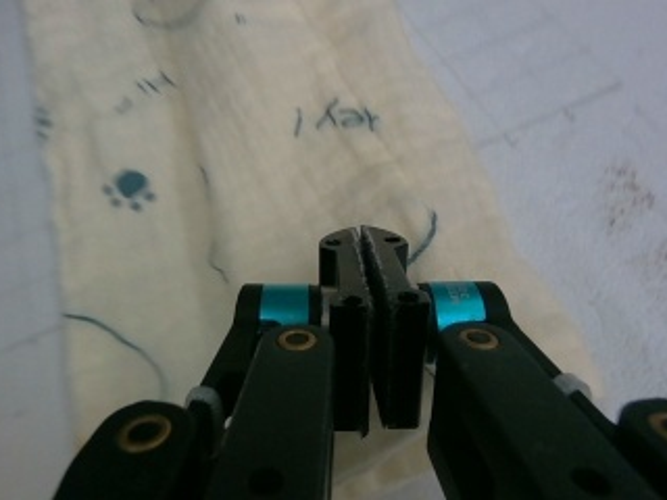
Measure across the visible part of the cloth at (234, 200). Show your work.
Real size ≈ 14.7 cm
Edges: (55, 221), (483, 173)
Size in the image = √((483 - 55)² + (221 - 173)²) = 431 px
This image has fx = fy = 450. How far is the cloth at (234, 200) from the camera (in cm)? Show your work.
Depth = focal length × real size / size in the image = 450 × 14.7 / 431 = 15.3 cm
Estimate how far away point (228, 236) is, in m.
0.147
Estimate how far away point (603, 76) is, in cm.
16.2
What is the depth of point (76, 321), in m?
0.139
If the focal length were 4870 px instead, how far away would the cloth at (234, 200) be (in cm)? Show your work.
Depth = focal length × real size / size in the image = 4870 × 14.7 / 431 = 166.1 cm
